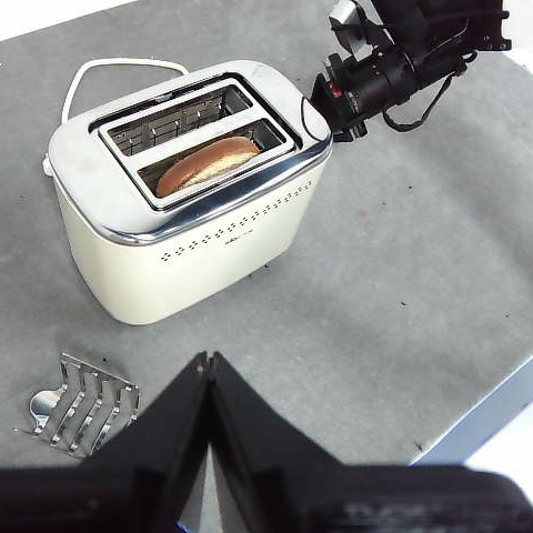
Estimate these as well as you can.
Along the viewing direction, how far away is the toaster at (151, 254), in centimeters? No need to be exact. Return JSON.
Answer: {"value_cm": 41}
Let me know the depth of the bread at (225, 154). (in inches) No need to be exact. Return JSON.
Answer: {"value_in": 17}
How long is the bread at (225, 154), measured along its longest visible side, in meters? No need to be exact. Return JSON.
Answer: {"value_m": 0.09}
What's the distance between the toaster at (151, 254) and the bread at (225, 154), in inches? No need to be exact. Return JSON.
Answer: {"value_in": 4}
